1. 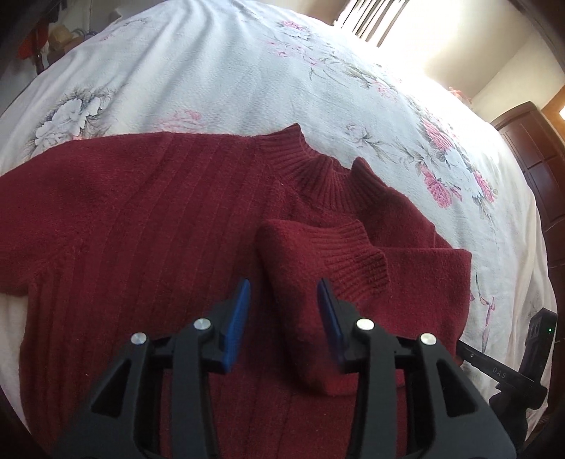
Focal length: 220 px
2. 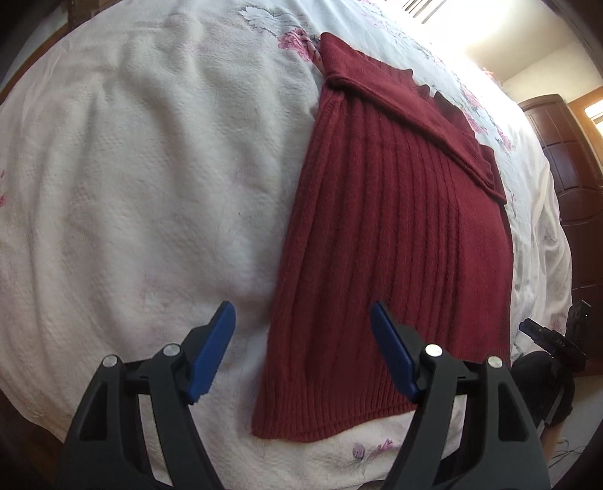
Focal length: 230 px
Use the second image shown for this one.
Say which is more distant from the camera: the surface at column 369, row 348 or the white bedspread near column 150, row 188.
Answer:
The surface at column 369, row 348
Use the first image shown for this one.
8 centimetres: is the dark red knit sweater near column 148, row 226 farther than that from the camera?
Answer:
Yes
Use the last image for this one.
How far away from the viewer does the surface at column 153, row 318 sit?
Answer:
13 centimetres
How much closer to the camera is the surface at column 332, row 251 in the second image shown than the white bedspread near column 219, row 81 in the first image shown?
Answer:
9 centimetres
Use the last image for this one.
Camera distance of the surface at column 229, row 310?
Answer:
11 centimetres
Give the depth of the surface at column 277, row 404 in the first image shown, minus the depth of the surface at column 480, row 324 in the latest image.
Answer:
-15 centimetres
